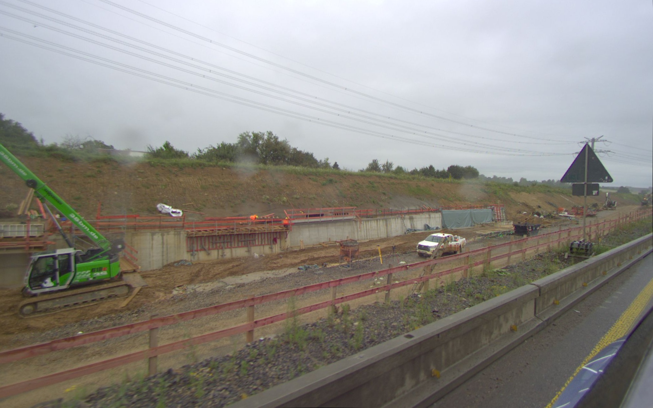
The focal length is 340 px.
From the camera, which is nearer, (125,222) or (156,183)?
(125,222)

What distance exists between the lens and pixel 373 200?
1953 inches

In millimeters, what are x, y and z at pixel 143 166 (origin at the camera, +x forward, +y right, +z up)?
(35626, -18822, 3465)

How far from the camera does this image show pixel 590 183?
9353 millimetres

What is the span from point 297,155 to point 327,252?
3283cm

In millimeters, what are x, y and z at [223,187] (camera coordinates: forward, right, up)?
(37748, -11056, 1381)

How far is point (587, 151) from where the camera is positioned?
30.8ft

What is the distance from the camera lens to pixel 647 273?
7205 millimetres

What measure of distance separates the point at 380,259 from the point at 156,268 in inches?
649

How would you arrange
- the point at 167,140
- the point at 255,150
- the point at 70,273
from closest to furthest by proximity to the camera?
1. the point at 70,273
2. the point at 167,140
3. the point at 255,150

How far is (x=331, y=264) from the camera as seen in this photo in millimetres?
26707

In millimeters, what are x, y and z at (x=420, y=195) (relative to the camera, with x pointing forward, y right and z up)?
(58627, 17067, 811)

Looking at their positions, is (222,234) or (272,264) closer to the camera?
(272,264)

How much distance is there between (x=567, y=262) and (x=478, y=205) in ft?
207

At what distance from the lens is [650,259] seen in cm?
901

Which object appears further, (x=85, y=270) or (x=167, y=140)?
(x=167, y=140)

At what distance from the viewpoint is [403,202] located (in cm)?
5336

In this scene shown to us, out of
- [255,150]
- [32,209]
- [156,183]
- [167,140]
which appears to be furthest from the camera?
[255,150]

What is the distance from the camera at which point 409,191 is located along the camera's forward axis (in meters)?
57.9

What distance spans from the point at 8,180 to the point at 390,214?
4148 centimetres

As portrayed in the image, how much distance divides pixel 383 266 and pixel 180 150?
31569 mm

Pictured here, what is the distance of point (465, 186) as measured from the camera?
7506 centimetres

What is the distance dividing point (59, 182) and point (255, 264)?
63.1ft
